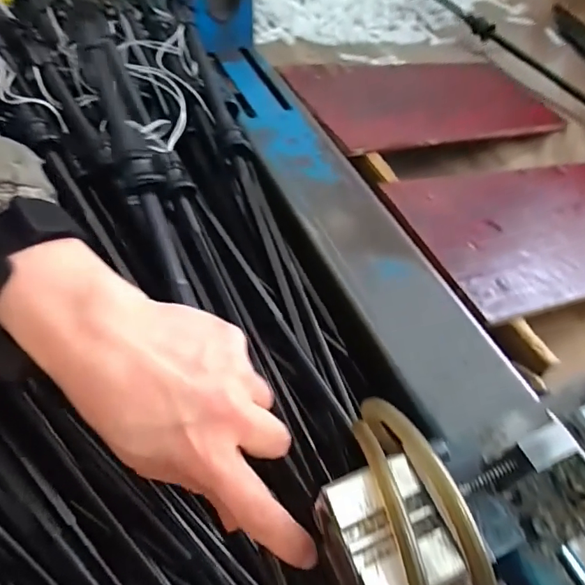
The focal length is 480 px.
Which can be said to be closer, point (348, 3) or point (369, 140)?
point (369, 140)

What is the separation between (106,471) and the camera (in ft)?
0.93

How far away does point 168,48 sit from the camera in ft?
1.54

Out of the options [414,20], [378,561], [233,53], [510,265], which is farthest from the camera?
[414,20]

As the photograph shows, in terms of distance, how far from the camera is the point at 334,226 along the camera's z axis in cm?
40.1

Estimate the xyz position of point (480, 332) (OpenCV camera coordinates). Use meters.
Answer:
(0.137, 0.029, 0.346)

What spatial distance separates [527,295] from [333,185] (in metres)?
0.19

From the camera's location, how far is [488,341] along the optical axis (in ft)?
1.12

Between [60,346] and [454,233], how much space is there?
0.32m

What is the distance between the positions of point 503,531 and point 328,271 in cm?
21.2

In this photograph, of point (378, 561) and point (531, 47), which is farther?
point (531, 47)

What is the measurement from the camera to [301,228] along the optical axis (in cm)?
40.6

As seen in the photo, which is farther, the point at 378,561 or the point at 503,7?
the point at 503,7

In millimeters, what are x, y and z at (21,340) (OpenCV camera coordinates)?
(-125, 22, 225)

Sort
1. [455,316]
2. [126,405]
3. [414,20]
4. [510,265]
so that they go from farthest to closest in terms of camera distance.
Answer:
[414,20], [510,265], [455,316], [126,405]

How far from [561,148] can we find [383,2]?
1.199 ft

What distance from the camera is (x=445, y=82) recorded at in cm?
60.1

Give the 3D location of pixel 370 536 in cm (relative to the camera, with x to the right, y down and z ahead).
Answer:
(3.2, 10.0, 19.7)

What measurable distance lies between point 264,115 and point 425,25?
44.4 centimetres

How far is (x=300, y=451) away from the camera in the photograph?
1.066 feet

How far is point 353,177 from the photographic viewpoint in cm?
43.4

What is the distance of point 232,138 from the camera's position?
0.41 meters

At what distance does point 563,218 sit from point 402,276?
214mm
